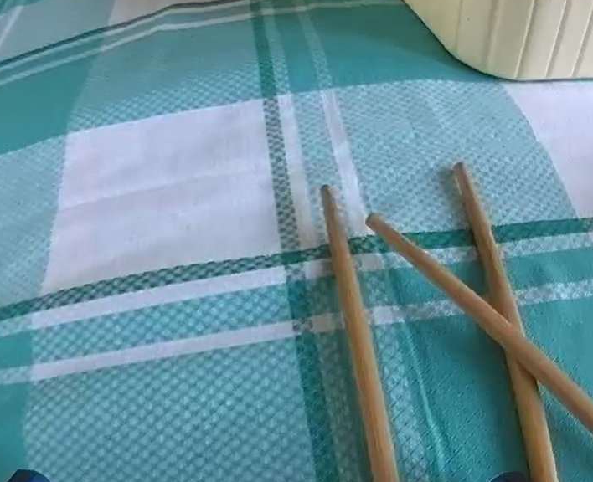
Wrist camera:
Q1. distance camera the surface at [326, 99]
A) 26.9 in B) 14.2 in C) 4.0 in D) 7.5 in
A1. D

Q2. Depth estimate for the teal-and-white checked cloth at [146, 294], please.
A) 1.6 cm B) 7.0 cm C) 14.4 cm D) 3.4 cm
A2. C

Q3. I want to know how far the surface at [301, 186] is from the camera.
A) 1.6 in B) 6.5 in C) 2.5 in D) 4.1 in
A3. B

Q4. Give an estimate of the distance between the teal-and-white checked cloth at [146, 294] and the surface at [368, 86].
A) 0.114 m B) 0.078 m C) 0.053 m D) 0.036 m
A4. A

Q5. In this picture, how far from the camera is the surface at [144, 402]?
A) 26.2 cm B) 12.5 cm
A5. B

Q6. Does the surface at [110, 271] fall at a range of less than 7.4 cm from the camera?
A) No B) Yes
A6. A

